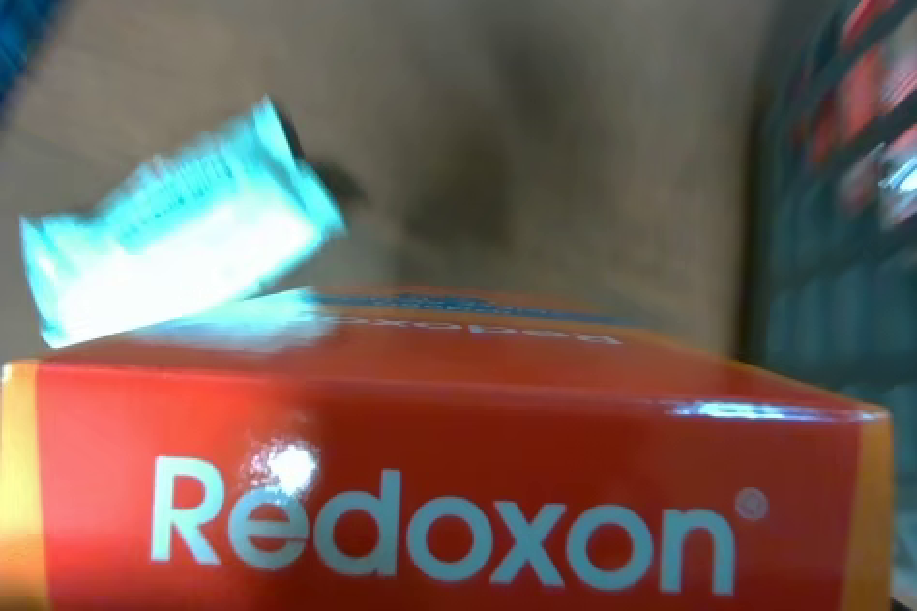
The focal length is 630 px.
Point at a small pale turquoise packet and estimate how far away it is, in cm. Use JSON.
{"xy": [178, 223], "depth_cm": 24.0}
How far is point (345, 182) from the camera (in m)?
0.288
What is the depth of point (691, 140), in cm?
29.9
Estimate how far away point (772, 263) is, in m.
0.257
